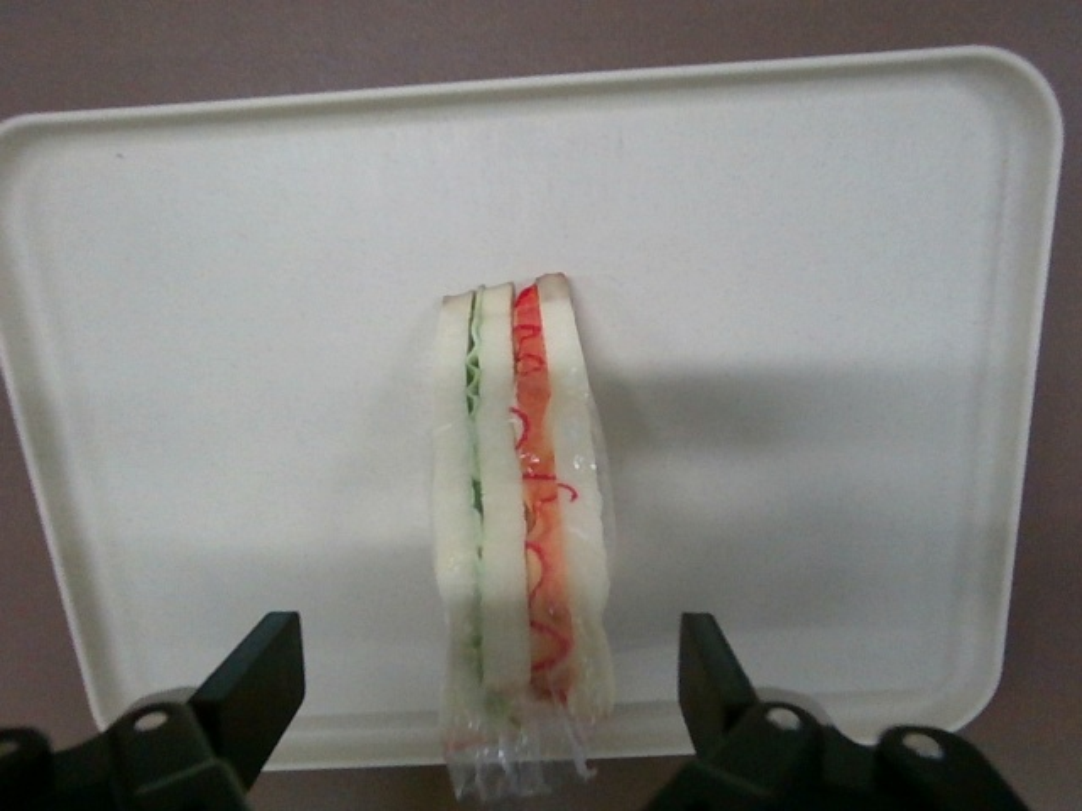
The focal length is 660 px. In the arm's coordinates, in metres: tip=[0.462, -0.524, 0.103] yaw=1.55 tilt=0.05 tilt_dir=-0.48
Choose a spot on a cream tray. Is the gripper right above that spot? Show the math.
Cream tray: pixel (812, 338)
Going straight down, the gripper lands at: (500, 605)
Gap right in the image ≈ 0.111 m
Gap up in the image ≈ 0.061 m
Image right, in the arm's axes = (cos(yaw), sin(yaw)) = (cos(1.55), sin(1.55)) = (0.021, 1.000)
Image up, in the arm's axes = (-sin(yaw), cos(yaw)) = (-1.000, 0.021)
Move = gap right · image right + gap up · image up = 0.111 · (0.021, 1.000) + 0.061 · (-1.000, 0.021) = (-0.059, 0.112) m
Goal = tip + move = (0.462, -0.524) + (-0.059, 0.112) = (0.403, -0.412) m
Length of the move = √((-0.059)² + 0.112²) = 0.127 m
Lined up (within 0.02 m)? 0.127 ≥ 0.02, so no
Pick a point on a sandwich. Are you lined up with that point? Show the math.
Sandwich: pixel (516, 526)
Going straight down, the gripper lands at: (500, 605)
Gap right in the image ≈ 0.004 m
Gap up in the image ≈ 0.017 m
Image right, in the arm's axes = (cos(yaw), sin(yaw)) = (cos(1.55), sin(1.55)) = (0.021, 1.000)
Image up, in the arm's axes = (-sin(yaw), cos(yaw)) = (-1.000, 0.021)
Move = gap right · image right + gap up · image up = 0.004 · (0.021, 1.000) + 0.017 · (-1.000, 0.021) = (-0.017, 0.004) m
Goal = tip + move = (0.462, -0.524) + (-0.017, 0.004) = (0.445, -0.520) m
Length of the move = √((-0.017)² + 0.004²) = 0.017 m
Lined up (within 0.02 m)? 0.017 < 0.02, so yes
